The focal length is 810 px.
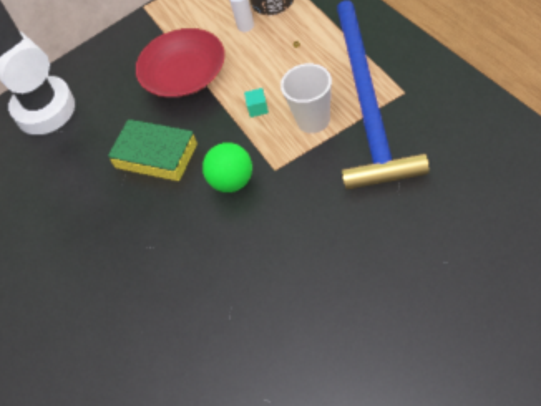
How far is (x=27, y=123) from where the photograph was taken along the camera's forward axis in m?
1.214

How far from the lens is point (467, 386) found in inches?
35.98

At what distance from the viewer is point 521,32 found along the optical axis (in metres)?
2.184

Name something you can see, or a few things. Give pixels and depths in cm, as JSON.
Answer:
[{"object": "ball", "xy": [228, 168], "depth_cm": 106.7}, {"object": "cup", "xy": [307, 87], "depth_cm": 114.1}, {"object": "bowl", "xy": [180, 62], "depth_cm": 126.6}]

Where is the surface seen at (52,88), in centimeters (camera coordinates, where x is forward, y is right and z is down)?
(122.6, -33.1, -17.4)

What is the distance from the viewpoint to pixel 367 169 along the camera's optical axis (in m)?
1.067

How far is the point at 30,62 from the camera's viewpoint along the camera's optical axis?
3.738 ft

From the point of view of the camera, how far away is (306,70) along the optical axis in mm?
1118

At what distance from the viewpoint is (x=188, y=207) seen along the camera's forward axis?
43.91 inches

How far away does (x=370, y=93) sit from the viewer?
1141mm

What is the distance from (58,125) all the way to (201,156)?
0.241 m

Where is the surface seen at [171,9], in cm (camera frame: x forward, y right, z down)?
(134.3, -16.4, -32.2)

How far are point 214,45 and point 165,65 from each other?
0.085 meters
